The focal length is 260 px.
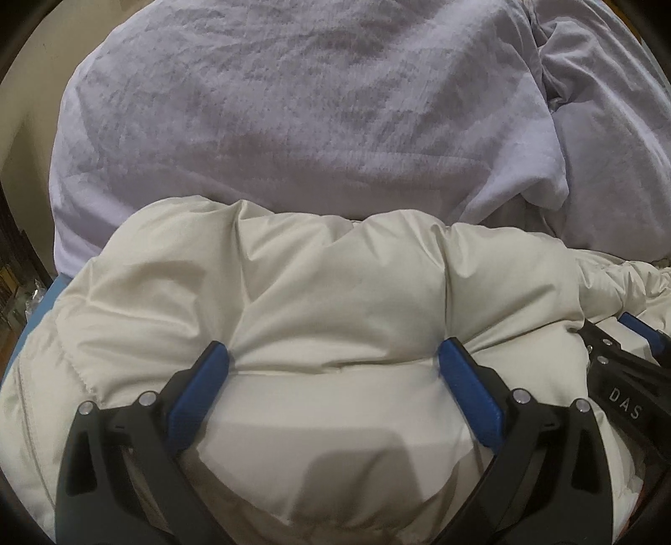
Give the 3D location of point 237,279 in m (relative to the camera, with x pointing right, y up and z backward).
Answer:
(-0.045, -0.002, -0.116)

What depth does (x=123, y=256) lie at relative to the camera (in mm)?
91

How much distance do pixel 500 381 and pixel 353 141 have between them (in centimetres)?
13.5

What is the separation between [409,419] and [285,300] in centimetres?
6.9

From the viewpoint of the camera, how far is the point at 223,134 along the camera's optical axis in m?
0.127

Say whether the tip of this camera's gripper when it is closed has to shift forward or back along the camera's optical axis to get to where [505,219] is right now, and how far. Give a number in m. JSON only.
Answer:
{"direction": "forward", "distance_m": 0.031}

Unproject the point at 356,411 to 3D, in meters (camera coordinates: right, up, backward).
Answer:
(0.009, -0.052, -0.088)

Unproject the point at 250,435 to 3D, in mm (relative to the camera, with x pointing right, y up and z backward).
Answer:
(-31, -60, -79)

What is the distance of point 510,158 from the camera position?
130 millimetres

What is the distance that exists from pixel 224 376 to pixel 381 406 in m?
0.067

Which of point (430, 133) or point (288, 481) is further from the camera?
point (430, 133)

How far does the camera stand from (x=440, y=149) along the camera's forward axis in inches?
5.12

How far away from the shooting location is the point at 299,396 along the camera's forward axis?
3.74 inches

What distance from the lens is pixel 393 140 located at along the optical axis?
0.129 meters

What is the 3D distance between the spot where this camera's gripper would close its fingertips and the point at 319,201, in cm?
8.1

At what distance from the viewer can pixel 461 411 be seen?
8.4 cm

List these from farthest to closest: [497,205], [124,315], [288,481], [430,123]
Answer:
1. [497,205]
2. [430,123]
3. [124,315]
4. [288,481]

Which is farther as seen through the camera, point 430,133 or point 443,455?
point 430,133

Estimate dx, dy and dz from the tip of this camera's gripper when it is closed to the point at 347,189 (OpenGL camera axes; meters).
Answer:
(0.008, 0.084, -0.013)

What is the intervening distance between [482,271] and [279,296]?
0.295ft

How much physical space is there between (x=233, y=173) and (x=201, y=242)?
2.33 inches

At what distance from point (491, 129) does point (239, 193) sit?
0.553ft

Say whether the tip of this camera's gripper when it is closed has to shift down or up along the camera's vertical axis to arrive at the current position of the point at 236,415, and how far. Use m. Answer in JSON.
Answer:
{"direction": "down", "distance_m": 0.020}

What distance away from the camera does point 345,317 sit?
104 millimetres

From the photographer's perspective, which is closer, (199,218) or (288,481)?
(288,481)

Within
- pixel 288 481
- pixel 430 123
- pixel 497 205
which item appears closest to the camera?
pixel 288 481

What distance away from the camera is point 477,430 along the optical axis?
6.8 cm
